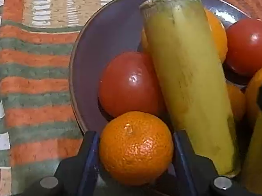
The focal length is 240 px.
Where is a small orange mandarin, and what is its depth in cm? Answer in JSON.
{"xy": [136, 148], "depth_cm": 10.2}
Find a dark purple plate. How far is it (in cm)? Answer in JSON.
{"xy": [94, 44], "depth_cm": 17.7}
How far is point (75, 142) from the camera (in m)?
0.144
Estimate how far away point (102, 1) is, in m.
0.223
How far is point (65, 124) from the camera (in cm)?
14.6
